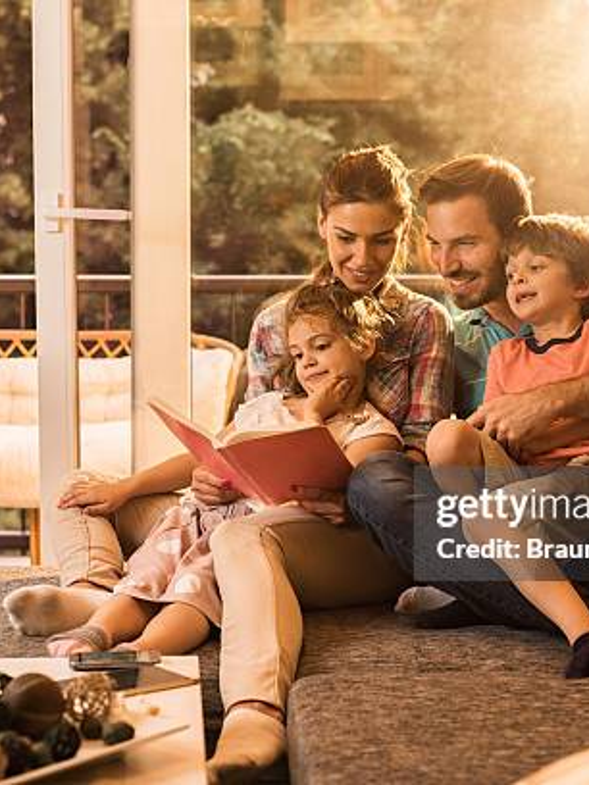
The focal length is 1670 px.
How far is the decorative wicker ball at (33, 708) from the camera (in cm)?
165.6
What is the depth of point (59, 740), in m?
1.603
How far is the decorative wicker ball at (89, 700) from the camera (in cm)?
169.8
